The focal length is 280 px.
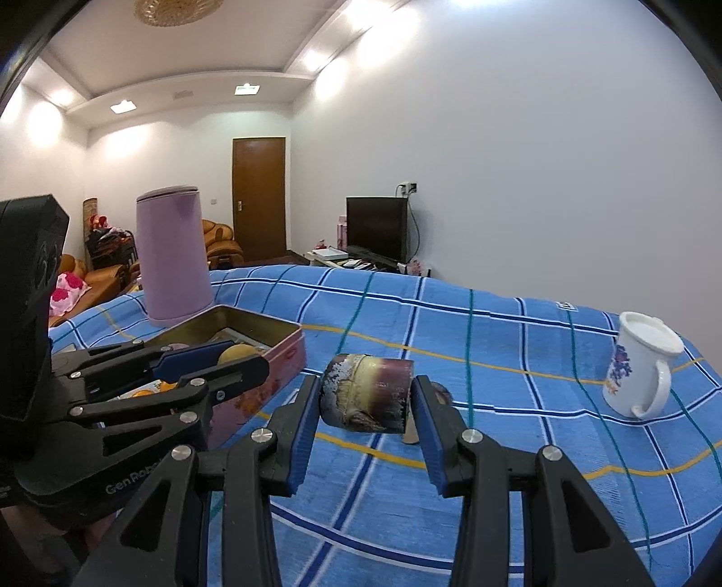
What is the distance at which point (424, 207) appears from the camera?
1.70 m

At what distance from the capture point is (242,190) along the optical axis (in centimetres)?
369.1

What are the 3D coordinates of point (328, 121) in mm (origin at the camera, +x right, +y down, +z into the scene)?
(-415, -2165, 2605)

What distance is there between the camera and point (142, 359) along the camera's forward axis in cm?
11.7

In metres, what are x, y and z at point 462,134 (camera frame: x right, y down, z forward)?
(0.564, -1.022, 1.293)

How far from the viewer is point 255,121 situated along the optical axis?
3.38 m

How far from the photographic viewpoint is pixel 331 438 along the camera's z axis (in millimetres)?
207

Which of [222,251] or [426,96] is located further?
[222,251]

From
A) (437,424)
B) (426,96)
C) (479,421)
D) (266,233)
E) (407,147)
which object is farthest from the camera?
(266,233)

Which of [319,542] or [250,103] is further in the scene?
[250,103]

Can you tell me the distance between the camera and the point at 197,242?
39.8 cm

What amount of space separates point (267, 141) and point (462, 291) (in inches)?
177.58

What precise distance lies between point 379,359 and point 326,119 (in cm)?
339.7

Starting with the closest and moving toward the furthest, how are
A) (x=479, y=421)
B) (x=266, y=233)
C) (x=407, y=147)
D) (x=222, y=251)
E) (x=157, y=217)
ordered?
(x=479, y=421) < (x=157, y=217) < (x=407, y=147) < (x=222, y=251) < (x=266, y=233)

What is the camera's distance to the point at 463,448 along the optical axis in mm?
71

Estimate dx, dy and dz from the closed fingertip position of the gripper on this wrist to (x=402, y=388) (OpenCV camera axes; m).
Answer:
(0.014, -0.005, -0.021)

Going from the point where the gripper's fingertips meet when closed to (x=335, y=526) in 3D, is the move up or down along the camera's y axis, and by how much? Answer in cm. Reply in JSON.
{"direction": "down", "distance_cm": 9.6}

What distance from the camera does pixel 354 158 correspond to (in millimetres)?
2312

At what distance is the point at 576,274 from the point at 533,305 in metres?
0.94

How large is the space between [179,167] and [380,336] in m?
4.46

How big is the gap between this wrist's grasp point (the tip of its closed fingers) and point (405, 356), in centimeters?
19.7

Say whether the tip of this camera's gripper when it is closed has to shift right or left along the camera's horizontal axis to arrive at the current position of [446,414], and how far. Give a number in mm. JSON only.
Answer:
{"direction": "right", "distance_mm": 28}

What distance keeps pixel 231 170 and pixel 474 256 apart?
12.628 ft

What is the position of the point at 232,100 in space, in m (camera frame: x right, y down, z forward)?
(-2.049, -3.277, 2.997)

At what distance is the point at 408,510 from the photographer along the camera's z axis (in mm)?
145

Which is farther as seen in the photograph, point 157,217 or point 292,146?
point 292,146

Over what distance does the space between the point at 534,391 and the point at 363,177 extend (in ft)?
7.71
